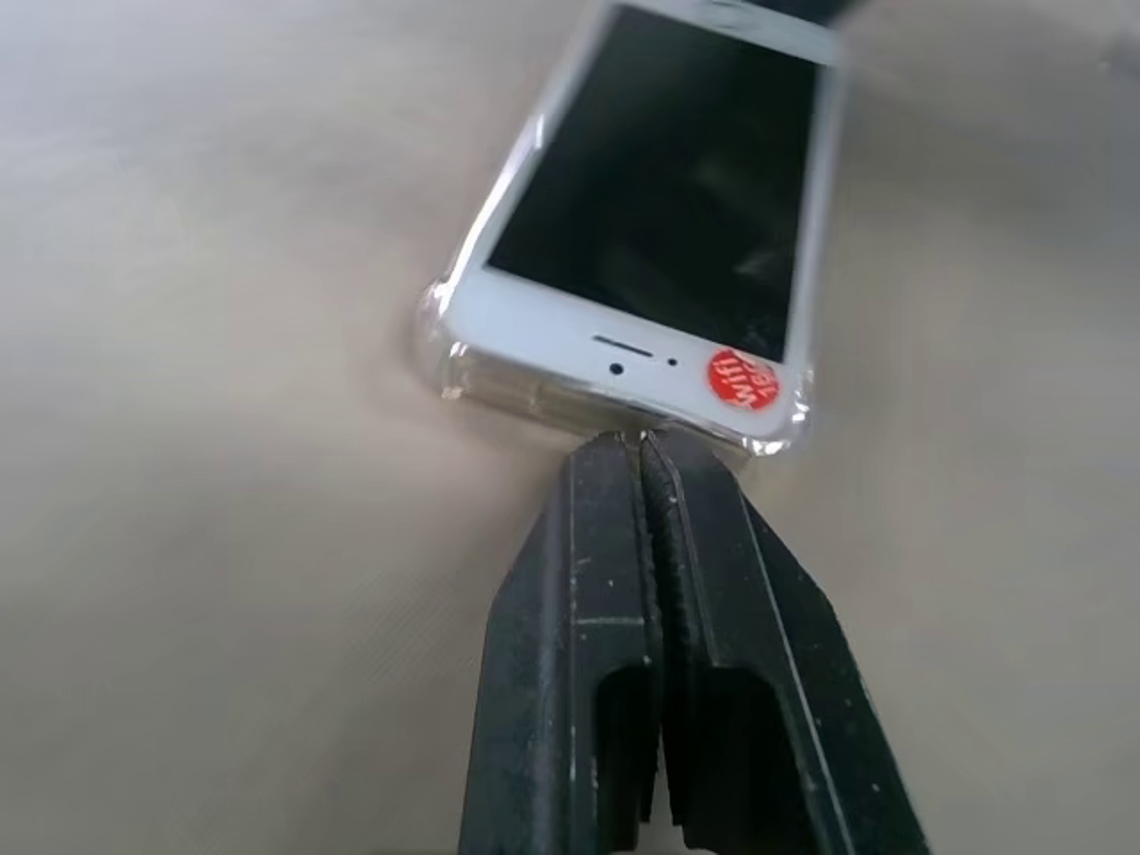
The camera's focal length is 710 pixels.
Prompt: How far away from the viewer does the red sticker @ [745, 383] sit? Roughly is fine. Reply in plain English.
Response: The photo places the red sticker @ [745, 383] at a depth of 0.11 metres.

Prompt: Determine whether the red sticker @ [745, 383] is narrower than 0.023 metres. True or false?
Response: True.

